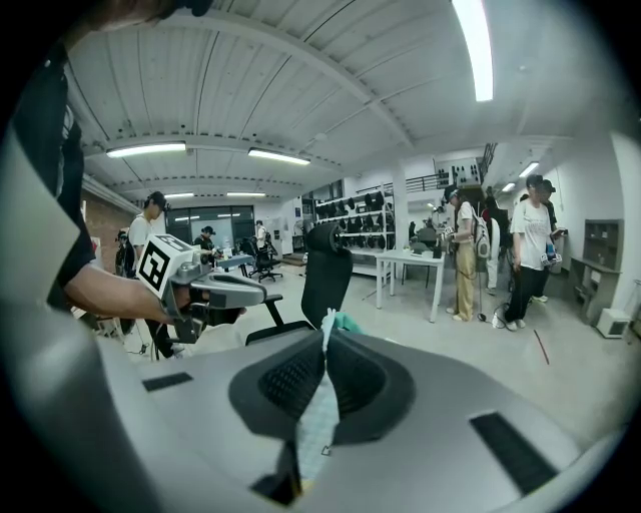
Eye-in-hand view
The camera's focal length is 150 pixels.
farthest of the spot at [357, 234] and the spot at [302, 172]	spot at [302, 172]
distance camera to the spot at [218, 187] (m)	3.92
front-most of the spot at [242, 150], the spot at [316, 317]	spot at [316, 317]
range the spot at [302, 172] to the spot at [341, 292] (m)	4.22
